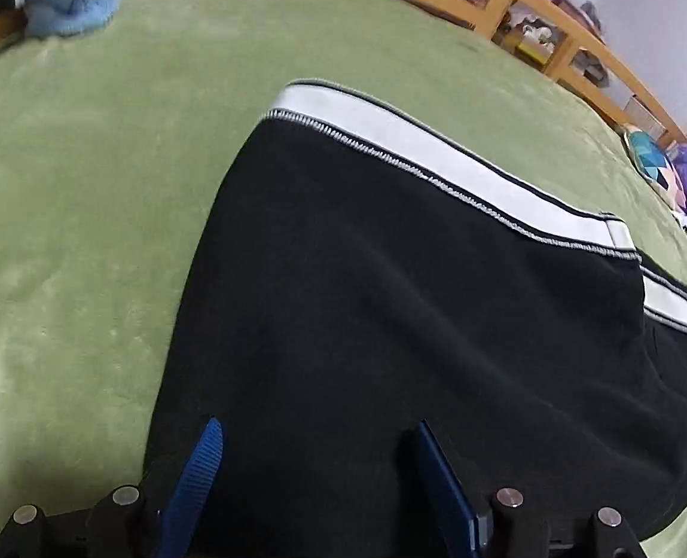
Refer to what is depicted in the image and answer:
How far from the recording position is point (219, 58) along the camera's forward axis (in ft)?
0.98

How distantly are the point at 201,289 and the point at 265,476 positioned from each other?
0.249 ft

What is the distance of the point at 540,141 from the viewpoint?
461 mm

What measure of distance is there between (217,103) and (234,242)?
0.16 metres

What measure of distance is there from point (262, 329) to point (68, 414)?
0.270 ft

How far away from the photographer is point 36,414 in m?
0.09

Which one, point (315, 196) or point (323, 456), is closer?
point (323, 456)

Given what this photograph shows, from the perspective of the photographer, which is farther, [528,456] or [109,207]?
[109,207]

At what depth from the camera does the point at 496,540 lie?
61 millimetres

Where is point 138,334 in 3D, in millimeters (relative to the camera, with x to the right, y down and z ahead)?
(-81, 20, 129)

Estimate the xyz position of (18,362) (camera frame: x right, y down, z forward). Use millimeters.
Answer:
(-129, 28, 101)

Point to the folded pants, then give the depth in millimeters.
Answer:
(413,346), 147 millimeters

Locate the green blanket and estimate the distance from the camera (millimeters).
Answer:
[24,274], 122 millimeters

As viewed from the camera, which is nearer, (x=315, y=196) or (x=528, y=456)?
(x=528, y=456)

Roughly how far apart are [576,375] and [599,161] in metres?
0.66

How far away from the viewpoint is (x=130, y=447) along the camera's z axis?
0.335 ft

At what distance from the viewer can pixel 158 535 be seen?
0.06 m

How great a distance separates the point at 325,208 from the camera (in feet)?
0.57

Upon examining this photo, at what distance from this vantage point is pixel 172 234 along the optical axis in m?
0.16
